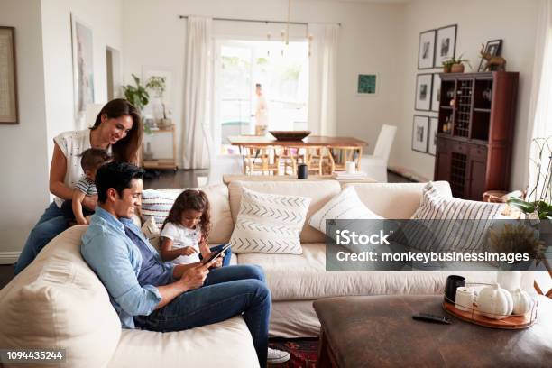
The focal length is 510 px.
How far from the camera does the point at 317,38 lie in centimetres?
880

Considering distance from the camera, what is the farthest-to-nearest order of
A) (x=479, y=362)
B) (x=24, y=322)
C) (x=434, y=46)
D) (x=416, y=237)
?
(x=434, y=46), (x=416, y=237), (x=479, y=362), (x=24, y=322)

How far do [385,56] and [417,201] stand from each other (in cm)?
606

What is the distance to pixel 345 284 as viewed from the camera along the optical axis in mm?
2828

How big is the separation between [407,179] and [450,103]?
1936 mm

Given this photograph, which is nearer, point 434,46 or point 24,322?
point 24,322

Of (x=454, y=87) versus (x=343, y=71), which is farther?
(x=343, y=71)

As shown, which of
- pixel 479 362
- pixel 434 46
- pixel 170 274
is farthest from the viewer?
pixel 434 46

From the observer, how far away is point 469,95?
6109 millimetres

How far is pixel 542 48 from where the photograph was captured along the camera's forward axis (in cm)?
509

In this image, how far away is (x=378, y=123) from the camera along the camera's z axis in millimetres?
9227

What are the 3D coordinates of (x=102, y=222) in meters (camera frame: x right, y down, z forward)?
(-0.64, 0.14, 1.90)

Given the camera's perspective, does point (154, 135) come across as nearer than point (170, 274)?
No

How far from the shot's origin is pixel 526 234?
2326mm

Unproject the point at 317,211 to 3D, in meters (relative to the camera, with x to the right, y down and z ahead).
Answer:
(0.28, 0.19, 3.53)

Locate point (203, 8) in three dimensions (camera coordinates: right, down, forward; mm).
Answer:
(-1204, -2909, 8492)

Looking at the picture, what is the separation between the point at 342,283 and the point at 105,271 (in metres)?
1.42

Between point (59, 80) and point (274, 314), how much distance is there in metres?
2.95

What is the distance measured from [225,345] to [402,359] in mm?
653

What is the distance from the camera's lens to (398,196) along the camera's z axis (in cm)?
361

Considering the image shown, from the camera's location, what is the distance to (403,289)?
286cm

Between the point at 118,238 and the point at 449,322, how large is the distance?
4.52 ft

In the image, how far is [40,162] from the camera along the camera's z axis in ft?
13.1
